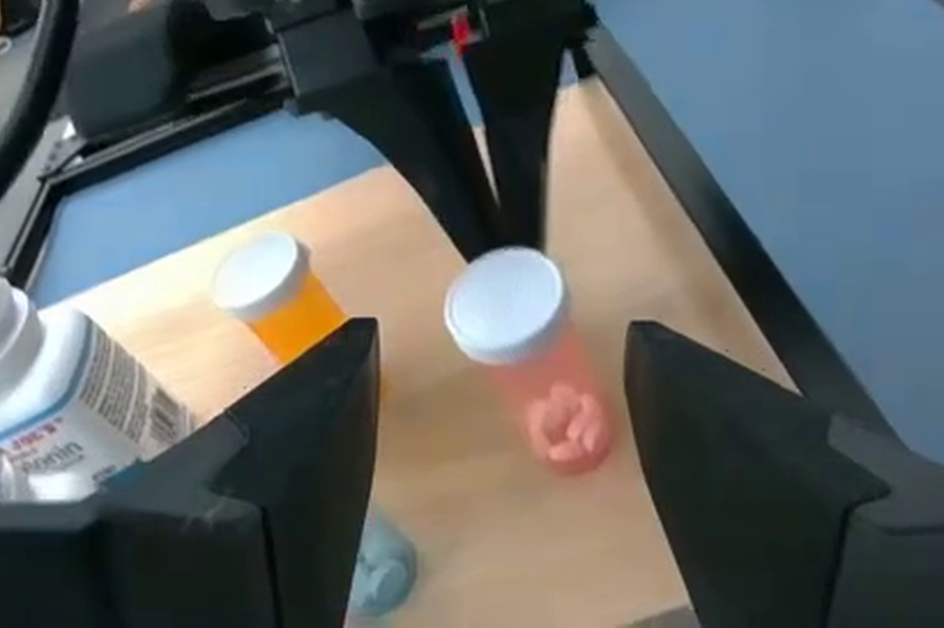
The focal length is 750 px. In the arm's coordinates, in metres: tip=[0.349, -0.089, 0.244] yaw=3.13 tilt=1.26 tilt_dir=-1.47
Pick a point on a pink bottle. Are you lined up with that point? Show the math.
Pink bottle: at (509, 325)
Spot straight below the gripper: (619, 605)
Error right in the picture ≈ -0.005 m
Error up in the picture ≈ 0.033 m
Picture right, in the arm's axes = (cos(yaw), sin(yaw)) = (cos(3.13), sin(3.13)) = (-1.000, 0.012)
Picture up, in the arm's axes = (-sin(yaw), cos(yaw)) = (-0.012, -1.000)
Move = error right × picture right + error up × picture up = -0.005 × (-1.000, 0.012) + 0.033 × (-0.012, -1.000) = (0.005, -0.033) m
Goal = tip + move = (0.349, -0.089) + (0.005, -0.033) = (0.354, -0.122) m
Length of the move = √(0.005² + (-0.033)²) = 0.033 m
Lined up (within 0.02 m)? 0.033 ≥ 0.02, so no
